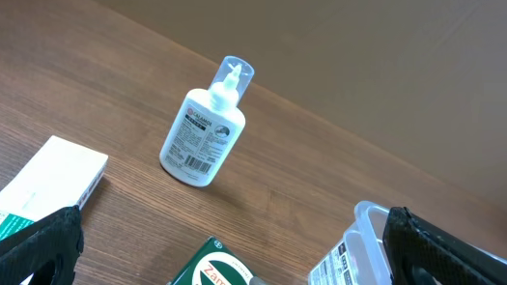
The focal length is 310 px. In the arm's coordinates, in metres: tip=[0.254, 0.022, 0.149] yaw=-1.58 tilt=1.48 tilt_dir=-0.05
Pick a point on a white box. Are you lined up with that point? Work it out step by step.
White box: pixel (53, 185)
Where the gripper would land if it went straight down: below the picture
Gap right in the picture ≈ -0.082 m
Gap up in the picture ≈ 0.106 m
Picture right, in the arm's axes = (cos(yaw), sin(yaw)) = (cos(-1.58), sin(-1.58)) = (-0.009, -1.000)
Picture up, in the arm's axes = (-sin(yaw), cos(yaw)) = (1.000, -0.009)
Move = gap right × picture right + gap up × picture up = -0.082 × (-0.009, -1.000) + 0.106 × (1.000, -0.009) = (0.107, 0.081) m
New position = tip + move = (0.254, 0.022) + (0.107, 0.081) = (0.361, 0.103) m
Distance to move = √(0.107² + 0.081²) = 0.134 m
Lined up (within 0.02 m)? 0.134 ≥ 0.02, so no
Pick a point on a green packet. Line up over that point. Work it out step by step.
Green packet: pixel (213, 269)
Where the gripper would land if it went straight down: below the picture
Gap right in the picture ≈ 0.051 m
Gap up in the picture ≈ 0.076 m
Picture right, in the arm's axes = (cos(yaw), sin(yaw)) = (cos(-1.58), sin(-1.58)) = (-0.009, -1.000)
Picture up, in the arm's axes = (-sin(yaw), cos(yaw)) = (1.000, -0.009)
Move = gap right × picture right + gap up × picture up = 0.051 × (-0.009, -1.000) + 0.076 × (1.000, -0.009) = (0.076, -0.052) m
New position = tip + move = (0.254, 0.022) + (0.076, -0.052) = (0.330, -0.030) m
Distance to move = √(0.076² + (-0.052)²) = 0.092 m
Already lined up (within 0.02 m)? 0.092 ≥ 0.02, so no
